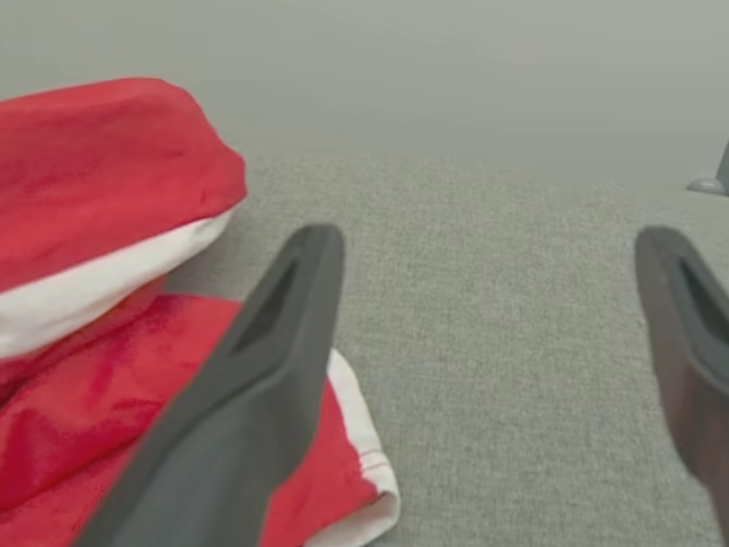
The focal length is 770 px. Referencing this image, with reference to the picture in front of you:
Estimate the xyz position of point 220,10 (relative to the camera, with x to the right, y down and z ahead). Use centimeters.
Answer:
(-12.8, -23.7, 71.1)

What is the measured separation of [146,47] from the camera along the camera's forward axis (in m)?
0.746

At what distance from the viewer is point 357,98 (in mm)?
733

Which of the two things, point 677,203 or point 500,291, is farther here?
point 677,203

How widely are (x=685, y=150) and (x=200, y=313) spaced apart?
0.574 m

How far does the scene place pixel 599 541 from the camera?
0.732 ft

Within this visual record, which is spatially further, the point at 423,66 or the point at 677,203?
the point at 423,66

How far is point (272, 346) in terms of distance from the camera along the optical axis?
86mm

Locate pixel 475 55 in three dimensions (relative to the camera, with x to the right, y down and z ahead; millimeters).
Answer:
(99, -198, 686)

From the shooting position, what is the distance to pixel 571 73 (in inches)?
26.65

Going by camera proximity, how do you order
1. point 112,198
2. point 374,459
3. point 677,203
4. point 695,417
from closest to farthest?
point 695,417 < point 374,459 < point 112,198 < point 677,203

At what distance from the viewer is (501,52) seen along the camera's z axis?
680 millimetres

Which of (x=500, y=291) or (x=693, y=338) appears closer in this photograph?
(x=693, y=338)

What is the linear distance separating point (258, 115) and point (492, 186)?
1.315 ft

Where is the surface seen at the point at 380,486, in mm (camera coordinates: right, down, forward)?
(5, 56, 213)

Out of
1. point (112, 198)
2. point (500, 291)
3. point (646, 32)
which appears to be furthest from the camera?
point (646, 32)

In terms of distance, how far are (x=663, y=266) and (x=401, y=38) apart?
0.637 m

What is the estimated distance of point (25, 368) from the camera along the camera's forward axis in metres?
0.233

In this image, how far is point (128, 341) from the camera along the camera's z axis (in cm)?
25.4

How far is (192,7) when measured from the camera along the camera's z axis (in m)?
0.715

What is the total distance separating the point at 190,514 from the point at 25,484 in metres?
0.174

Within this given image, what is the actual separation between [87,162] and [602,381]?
18.9 cm

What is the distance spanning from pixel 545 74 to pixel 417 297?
0.441 meters
